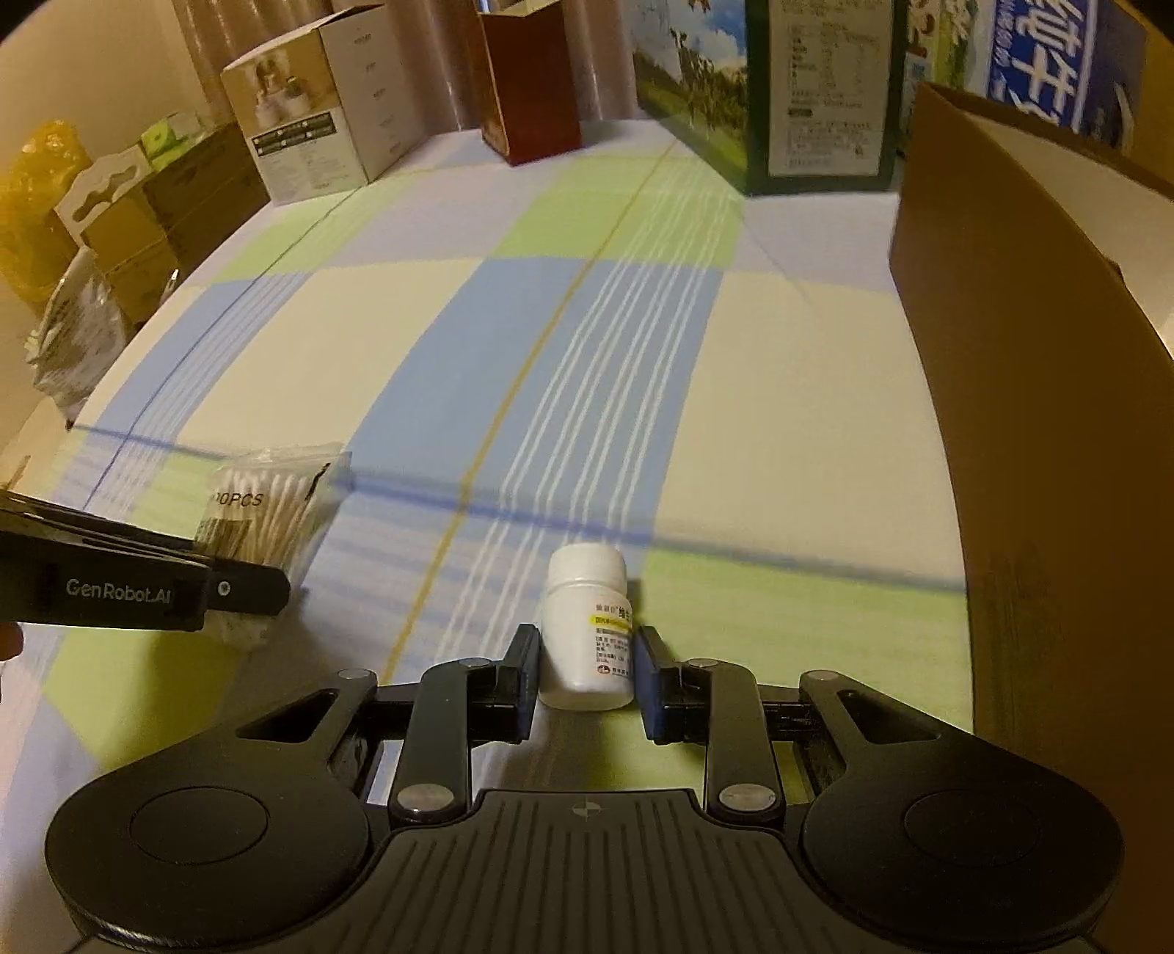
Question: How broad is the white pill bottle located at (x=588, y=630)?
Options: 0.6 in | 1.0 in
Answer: 1.0 in

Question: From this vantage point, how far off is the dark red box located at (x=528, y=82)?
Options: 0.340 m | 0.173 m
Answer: 0.340 m

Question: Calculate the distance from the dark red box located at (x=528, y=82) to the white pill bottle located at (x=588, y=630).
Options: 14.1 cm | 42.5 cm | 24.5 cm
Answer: 42.5 cm

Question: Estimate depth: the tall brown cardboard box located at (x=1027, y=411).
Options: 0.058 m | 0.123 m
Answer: 0.123 m

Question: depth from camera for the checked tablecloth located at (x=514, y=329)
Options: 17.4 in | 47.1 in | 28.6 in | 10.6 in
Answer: 10.6 in

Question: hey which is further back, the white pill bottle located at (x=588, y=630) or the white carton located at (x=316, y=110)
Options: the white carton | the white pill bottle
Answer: the white carton

